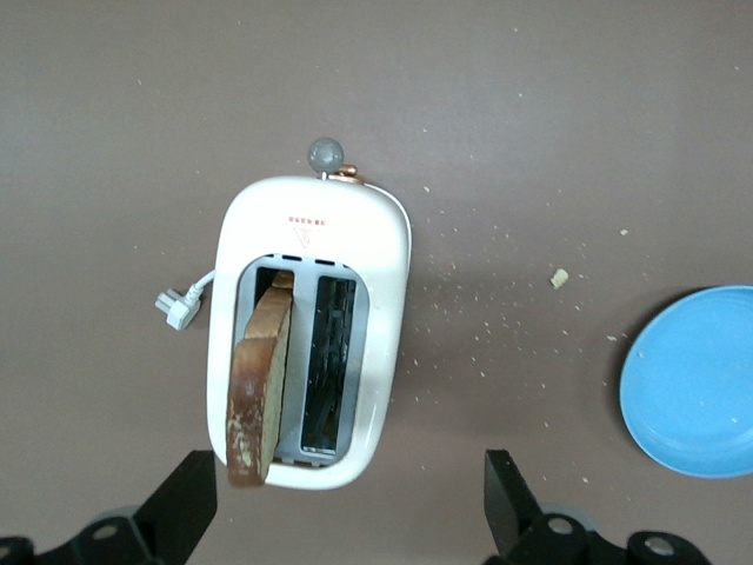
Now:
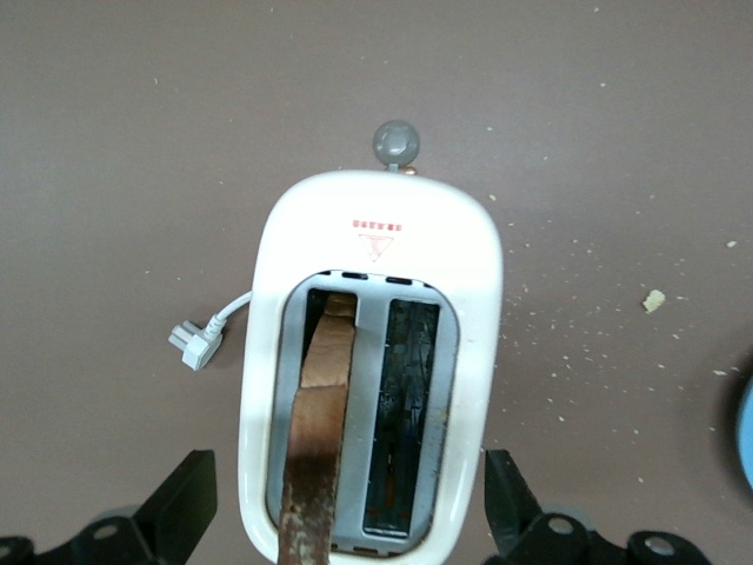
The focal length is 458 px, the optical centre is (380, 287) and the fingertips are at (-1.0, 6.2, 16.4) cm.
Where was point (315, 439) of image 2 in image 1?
[249, 372]
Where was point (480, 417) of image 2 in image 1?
[388, 365]
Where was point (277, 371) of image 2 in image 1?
[234, 329]
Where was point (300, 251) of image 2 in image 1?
[250, 238]
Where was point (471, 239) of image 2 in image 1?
[378, 231]
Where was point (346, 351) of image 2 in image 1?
[280, 313]
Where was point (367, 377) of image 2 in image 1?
[302, 334]
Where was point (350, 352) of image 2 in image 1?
[283, 314]
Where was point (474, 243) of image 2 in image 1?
[381, 234]
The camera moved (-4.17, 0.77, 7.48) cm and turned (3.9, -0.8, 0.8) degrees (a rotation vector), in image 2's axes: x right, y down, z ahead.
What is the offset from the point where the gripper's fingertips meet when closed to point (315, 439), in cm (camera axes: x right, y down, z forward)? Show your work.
Match in image 1: (249, 372)
Lens distortion: small
With the camera's turn undone = (249, 372) rotated by (-3.9, 0.8, -0.8) degrees = (255, 406)
Parallax in x = 255 − 315 = -60 px
Pixels from centre = 255 − 380 = -125 px
Depth = (focal length × move right − pixels from centre × move ahead) ÷ parallax = (458 × (-4.17) − (-125) × 7.48) ÷ (-60) = (-1909.86 − (-935)) ÷ (-60) = -974.86 ÷ (-60) = 16.2 cm
Right of the camera = (x − centre x) × depth ÷ focal length = (315 − 380) × 16.2 ÷ 458 = -2.3 cm
Down from the camera = (y − centre y) × depth ÷ focal length = (439 − 287) × 16.2 ÷ 458 = 5.4 cm
From the fingertips = (right, down, depth) − fingertips = (-2.3, 5.4, 16.2) − (-1.0, 6.2, 16.4) = (-1.3, -0.8, -0.2) cm
Would closing now pinch that exact spot? yes
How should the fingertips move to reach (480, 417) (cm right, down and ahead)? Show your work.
Match in image 1: (388, 365)
Lens distortion: small
With the camera's turn undone = (388, 365) rotated by (-3.9, 0.8, -0.8) degrees = (396, 397)
Parallax in x = 396 − 480 = -84 px
Pixels from centre = 396 − 380 = 16 px
Depth = (focal length × move right − pixels from centre × move ahead) ÷ parallax = (458 × (-4.17) − 16 × 7.48) ÷ (-84) = (-1909.86 − 119.68) ÷ (-84) = -2029.54 ÷ (-84) = 24.2 cm
Right of the camera = (x − centre x) × depth ÷ focal length = (480 − 380) × 24.2 ÷ 458 = 5.3 cm
Down from the camera = (y − centre y) × depth ÷ focal length = (417 − 287) × 24.2 ÷ 458 = 6.9 cm
From the fingertips = (right, down, depth) − fingertips = (5.3, 6.9, 24.2) − (-1.0, 6.2, 16.4) = (6.3, 0.7, 7.8) cm
Would closing now pinch that exact spot? no
